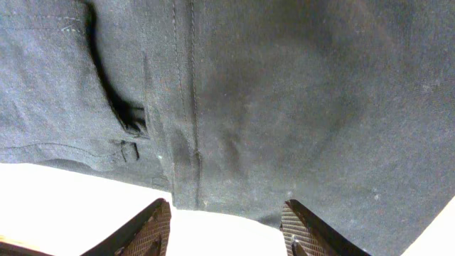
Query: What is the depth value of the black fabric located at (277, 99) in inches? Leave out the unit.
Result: 5.5
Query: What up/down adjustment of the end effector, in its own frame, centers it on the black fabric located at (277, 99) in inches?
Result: up 1.1
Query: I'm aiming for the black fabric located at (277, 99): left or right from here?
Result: right
